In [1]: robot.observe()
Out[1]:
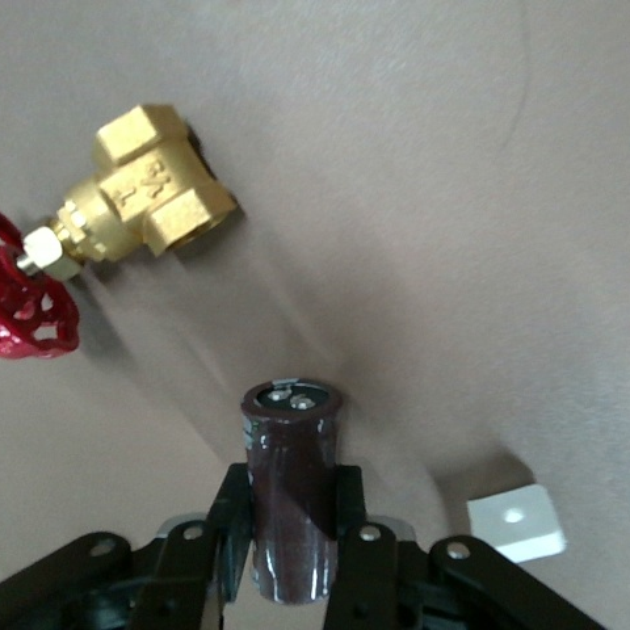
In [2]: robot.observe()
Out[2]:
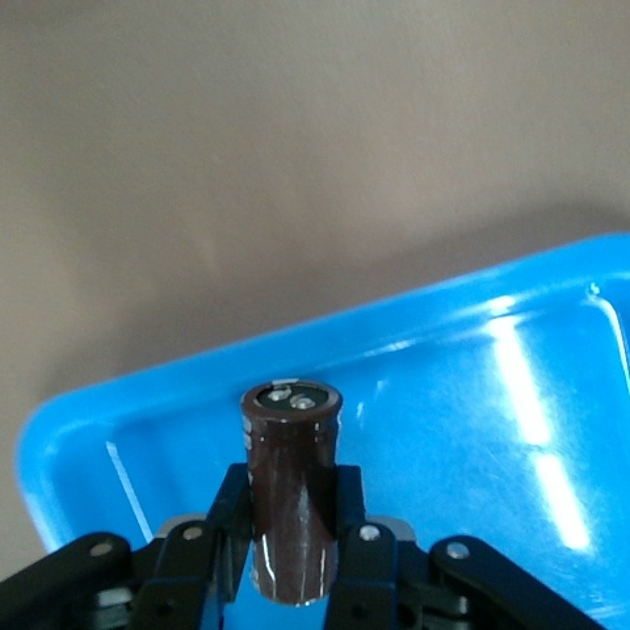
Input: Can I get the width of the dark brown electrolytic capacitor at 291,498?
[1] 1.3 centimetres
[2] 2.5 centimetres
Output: 2
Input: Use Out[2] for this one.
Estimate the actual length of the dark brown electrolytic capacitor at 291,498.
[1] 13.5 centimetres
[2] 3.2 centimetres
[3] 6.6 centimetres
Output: 3
